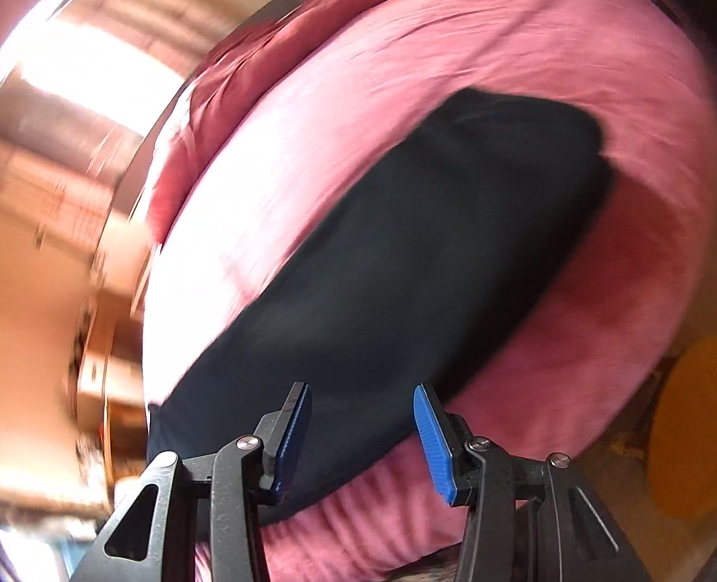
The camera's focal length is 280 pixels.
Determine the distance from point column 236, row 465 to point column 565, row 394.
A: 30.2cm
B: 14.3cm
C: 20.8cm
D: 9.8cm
B
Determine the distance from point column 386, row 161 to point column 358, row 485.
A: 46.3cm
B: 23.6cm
B
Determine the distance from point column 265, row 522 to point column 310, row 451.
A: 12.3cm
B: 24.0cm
A
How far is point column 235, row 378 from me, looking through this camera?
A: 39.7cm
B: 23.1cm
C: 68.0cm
B
